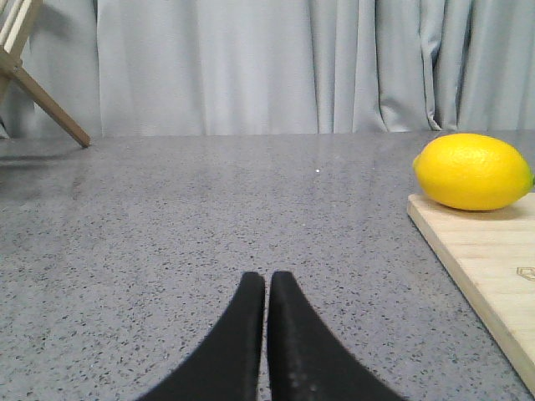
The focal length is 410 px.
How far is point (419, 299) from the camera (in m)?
0.27
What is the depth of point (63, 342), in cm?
24.3
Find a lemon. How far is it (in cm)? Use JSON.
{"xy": [474, 171], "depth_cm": 32.0}
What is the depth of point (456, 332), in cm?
24.2
